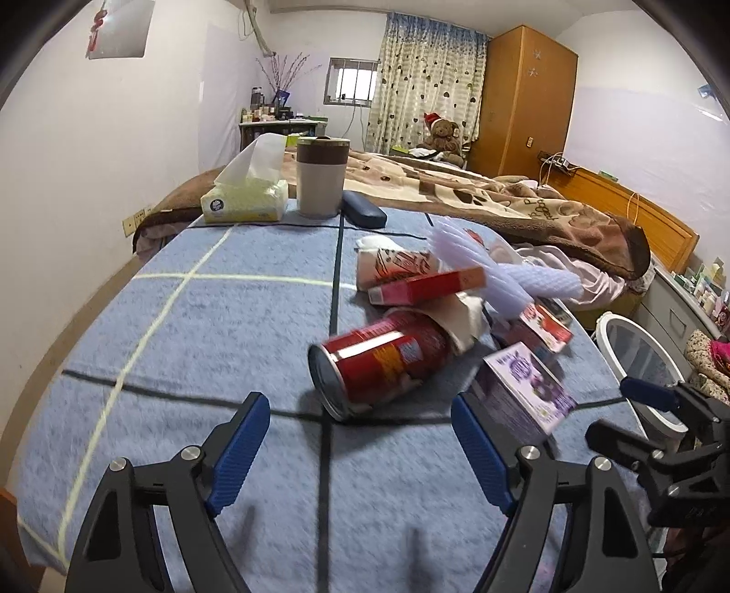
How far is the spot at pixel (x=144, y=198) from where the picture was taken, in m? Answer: 1.051 metres or so.
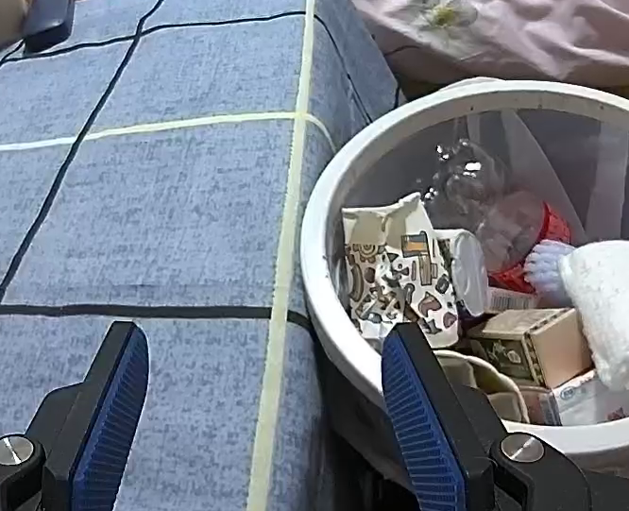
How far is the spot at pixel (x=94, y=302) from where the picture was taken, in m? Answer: 0.282 metres or so.
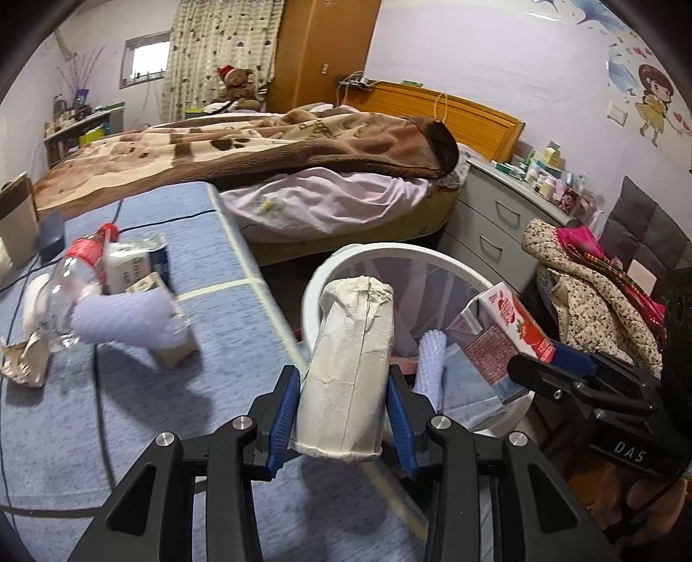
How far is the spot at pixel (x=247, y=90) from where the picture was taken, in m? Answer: 1.741 metres or so.
